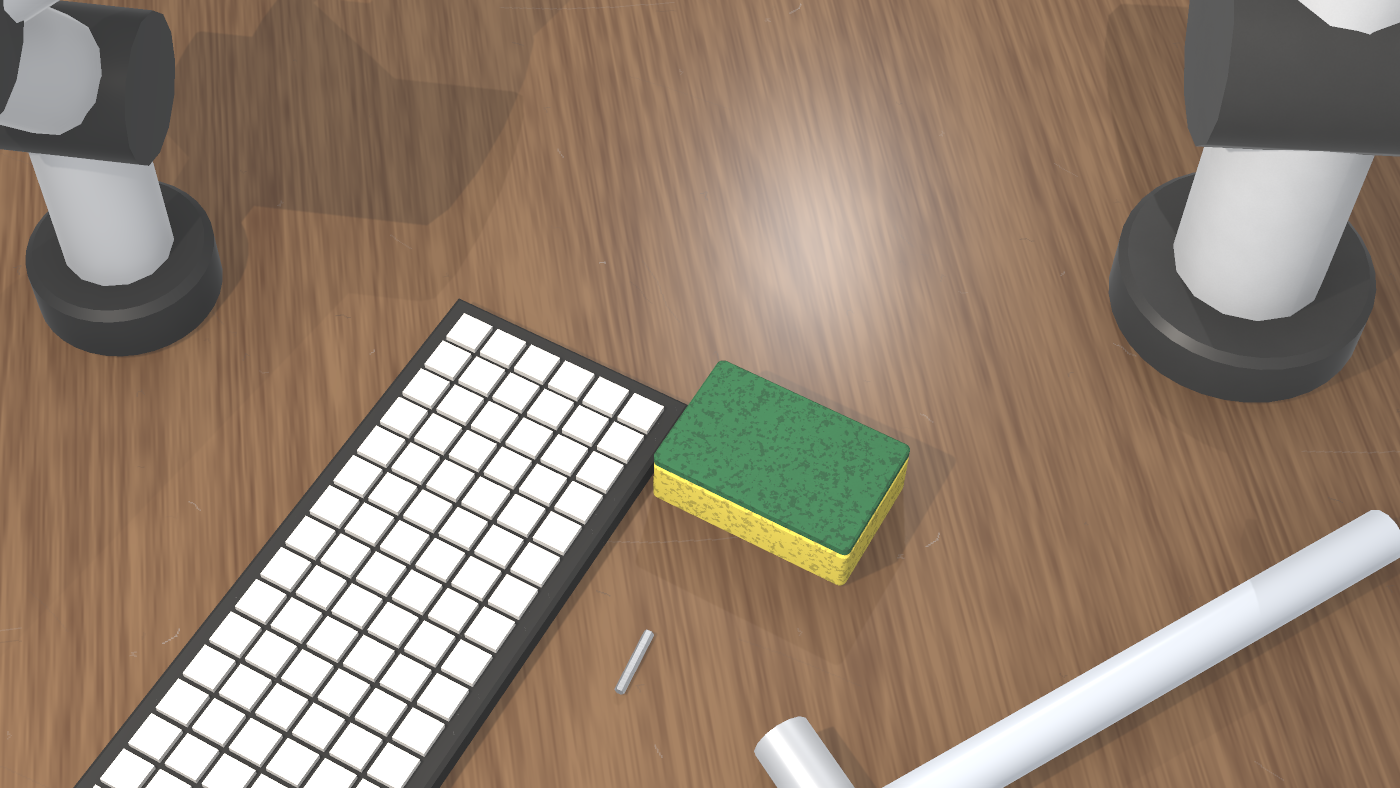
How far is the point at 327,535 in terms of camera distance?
0.981m

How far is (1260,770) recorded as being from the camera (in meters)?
0.943

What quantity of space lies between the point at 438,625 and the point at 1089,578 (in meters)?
0.296

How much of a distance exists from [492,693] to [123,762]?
15.7 cm

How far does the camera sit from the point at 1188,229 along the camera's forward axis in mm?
1035

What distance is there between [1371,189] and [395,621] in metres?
0.556

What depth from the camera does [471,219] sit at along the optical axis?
3.647 ft

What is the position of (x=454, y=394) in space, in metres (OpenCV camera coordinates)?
(-0.116, 0.000, 1.028)

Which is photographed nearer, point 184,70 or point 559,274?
point 559,274

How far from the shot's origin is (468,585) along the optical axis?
968mm

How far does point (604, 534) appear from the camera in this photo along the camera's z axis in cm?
99.2

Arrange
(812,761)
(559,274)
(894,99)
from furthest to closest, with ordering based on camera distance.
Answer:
(894,99) > (559,274) > (812,761)

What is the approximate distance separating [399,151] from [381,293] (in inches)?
3.69

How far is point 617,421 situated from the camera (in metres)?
1.025

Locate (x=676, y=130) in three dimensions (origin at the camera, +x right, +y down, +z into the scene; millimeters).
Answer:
(-12, -139, 1150)

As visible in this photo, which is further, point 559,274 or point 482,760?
point 559,274

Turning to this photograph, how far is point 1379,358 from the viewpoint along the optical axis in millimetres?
1074
